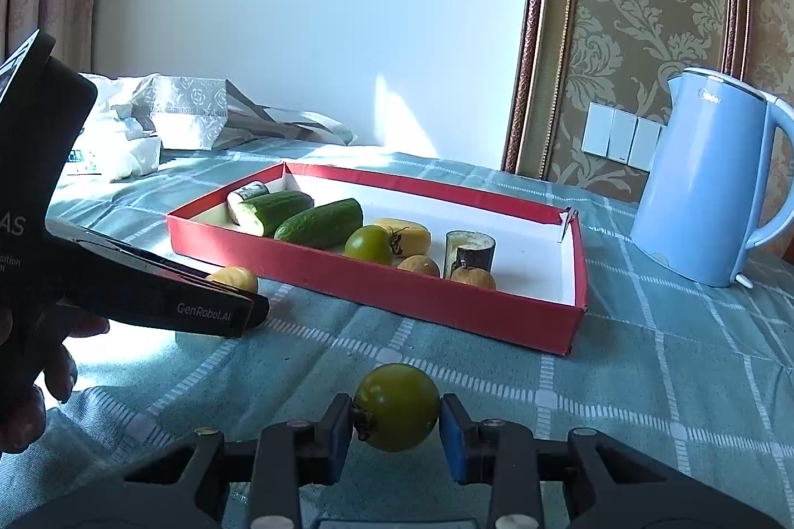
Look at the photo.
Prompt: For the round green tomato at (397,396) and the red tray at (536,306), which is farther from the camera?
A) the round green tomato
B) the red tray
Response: B

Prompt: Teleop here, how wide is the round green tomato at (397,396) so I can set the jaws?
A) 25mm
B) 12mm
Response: A

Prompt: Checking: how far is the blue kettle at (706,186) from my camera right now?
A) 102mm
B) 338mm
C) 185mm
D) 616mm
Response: B

